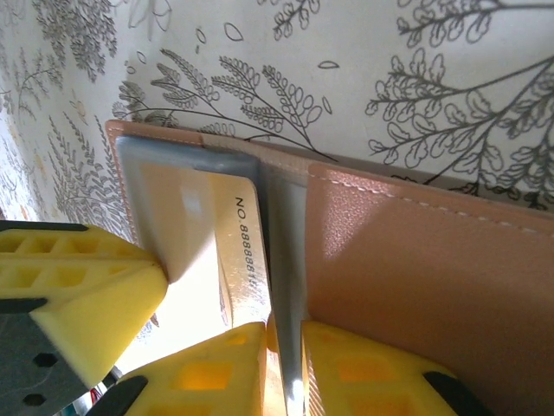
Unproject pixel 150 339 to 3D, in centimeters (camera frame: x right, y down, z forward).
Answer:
(-7.2, 7.3, 18.6)

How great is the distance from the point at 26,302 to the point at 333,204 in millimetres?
89

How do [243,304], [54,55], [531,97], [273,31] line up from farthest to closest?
1. [54,55]
2. [243,304]
3. [273,31]
4. [531,97]

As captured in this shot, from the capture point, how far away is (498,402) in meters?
0.064

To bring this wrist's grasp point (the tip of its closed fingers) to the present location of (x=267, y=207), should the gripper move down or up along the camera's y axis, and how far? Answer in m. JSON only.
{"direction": "up", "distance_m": 0.036}

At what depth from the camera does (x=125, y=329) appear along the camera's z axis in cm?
11.3

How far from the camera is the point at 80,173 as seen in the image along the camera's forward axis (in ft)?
0.653

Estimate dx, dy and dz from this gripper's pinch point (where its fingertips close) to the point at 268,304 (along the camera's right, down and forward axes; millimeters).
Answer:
(-4, -8, 3)

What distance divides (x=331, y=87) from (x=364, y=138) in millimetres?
13

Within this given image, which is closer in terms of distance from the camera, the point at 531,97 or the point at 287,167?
the point at 531,97

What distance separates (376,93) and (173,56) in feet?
0.223

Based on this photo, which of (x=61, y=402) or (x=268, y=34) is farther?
(x=61, y=402)

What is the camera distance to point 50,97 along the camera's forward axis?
19.0cm

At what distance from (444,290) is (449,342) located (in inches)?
0.45

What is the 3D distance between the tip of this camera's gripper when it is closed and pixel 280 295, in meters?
0.011

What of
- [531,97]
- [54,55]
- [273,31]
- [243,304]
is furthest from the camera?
[54,55]

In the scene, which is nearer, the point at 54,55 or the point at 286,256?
the point at 286,256

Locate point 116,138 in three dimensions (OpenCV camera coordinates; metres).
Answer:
(-0.060, -0.026, 0.124)

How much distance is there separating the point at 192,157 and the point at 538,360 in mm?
88

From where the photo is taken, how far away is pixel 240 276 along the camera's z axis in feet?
0.328

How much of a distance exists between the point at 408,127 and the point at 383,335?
4.5 cm

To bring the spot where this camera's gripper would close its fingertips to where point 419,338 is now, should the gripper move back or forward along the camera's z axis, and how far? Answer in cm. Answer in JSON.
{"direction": "back", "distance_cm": 2.4}

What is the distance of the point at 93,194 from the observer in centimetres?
19.5

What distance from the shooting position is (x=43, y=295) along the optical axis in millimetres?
97

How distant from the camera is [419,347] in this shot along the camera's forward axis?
7.0cm

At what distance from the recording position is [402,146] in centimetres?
6.4

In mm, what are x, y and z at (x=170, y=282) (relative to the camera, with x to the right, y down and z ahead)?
(-43, 29, 132)
